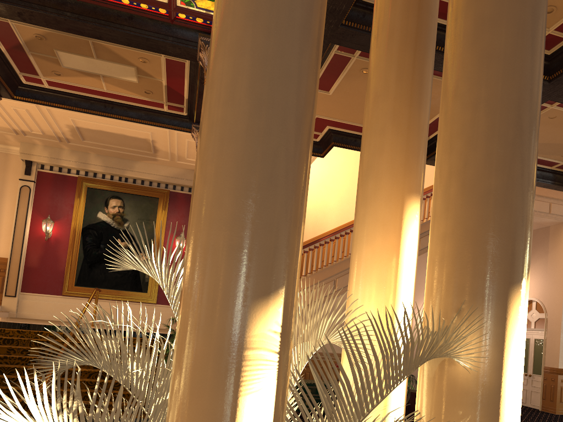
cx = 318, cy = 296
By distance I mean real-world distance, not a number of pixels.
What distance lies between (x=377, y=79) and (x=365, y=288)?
3.57 feet

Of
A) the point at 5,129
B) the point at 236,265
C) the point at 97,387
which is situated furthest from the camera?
the point at 5,129

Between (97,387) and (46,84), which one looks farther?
(46,84)

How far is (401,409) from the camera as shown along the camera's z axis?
235 cm

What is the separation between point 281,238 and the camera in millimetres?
1357

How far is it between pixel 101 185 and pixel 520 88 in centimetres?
1440

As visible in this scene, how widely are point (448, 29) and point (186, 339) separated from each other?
1.44 meters

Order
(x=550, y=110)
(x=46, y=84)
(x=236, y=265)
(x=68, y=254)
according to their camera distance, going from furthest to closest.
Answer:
(x=68, y=254)
(x=46, y=84)
(x=550, y=110)
(x=236, y=265)

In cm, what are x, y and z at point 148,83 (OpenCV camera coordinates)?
(-326, -398, 895)

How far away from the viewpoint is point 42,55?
8.26 meters

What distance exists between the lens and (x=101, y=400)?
172 centimetres

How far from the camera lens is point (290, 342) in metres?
1.42

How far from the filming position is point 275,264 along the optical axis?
134cm

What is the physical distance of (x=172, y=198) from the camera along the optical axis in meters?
14.5

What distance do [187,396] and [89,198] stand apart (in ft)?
47.1

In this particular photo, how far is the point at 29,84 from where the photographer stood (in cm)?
934

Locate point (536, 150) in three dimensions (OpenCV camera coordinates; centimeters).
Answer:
(74, -50, 164)

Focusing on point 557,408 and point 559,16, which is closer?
point 559,16

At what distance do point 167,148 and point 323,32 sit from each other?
12229 mm

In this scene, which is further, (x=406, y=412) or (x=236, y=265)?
(x=406, y=412)

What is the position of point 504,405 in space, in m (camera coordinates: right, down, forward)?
(0.60, 0.35, 1.52)

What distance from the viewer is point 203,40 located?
675 cm

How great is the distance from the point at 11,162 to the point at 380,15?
14.4 metres
